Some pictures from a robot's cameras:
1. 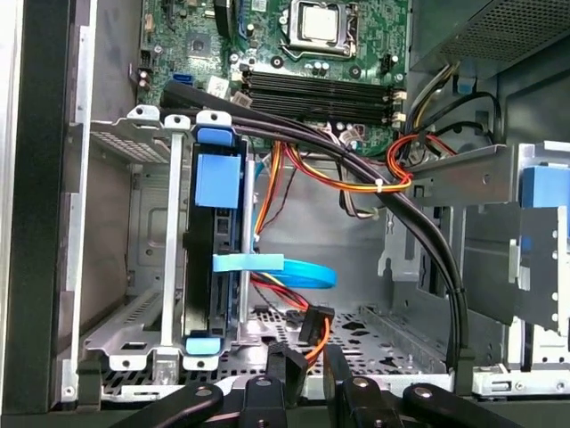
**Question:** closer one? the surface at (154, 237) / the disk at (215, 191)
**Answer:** the disk at (215, 191)

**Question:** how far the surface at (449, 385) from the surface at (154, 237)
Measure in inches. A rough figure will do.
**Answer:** 10 in

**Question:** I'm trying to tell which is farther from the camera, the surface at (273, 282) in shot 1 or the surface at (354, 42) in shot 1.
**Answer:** the surface at (354, 42) in shot 1

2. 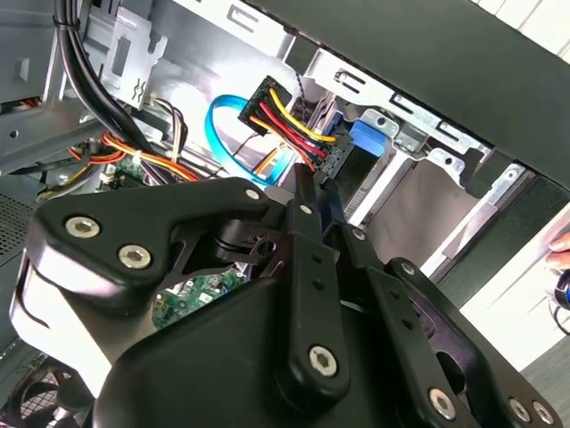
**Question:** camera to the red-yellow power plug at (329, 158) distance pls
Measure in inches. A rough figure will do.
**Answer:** 6 in

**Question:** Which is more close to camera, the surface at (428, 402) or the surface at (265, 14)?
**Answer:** the surface at (428, 402)

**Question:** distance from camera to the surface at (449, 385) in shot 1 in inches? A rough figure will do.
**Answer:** 7 in

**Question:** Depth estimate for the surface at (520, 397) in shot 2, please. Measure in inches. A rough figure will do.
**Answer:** 3 in

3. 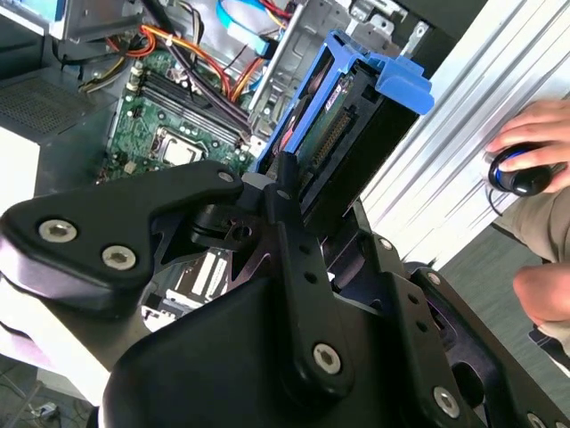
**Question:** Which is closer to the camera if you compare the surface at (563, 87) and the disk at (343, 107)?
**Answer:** the disk at (343, 107)

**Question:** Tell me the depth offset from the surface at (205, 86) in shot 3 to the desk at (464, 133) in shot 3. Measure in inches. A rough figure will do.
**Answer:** 3 in

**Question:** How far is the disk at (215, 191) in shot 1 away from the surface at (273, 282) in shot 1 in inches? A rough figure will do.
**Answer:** 3 in

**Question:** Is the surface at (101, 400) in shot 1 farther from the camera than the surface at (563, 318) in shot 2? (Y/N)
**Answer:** N

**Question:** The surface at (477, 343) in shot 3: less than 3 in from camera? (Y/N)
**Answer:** N

